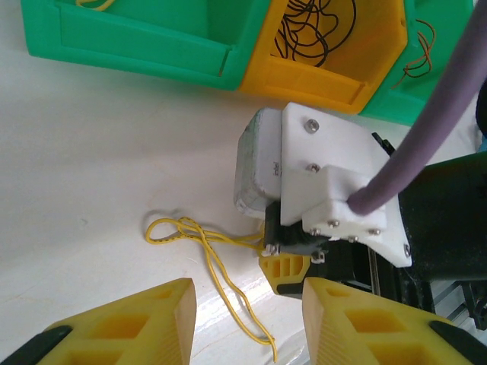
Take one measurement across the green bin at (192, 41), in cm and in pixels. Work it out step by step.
Real size ≈ 12.1 cm
Edge pixels: (27, 44), (253, 44)
Size in pixels = 253 - 27 = 226 px
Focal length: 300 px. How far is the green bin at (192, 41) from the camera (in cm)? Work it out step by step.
Depth = focal length × real size / size in pixels = 300 × 12.1 / 226 = 16.1 cm
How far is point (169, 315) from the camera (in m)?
0.068
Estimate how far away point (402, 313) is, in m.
0.067
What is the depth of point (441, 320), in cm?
6.4
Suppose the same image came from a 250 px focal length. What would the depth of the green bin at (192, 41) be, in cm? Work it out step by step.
Depth = focal length × real size / size in pixels = 250 × 12.1 / 226 = 13.4 cm
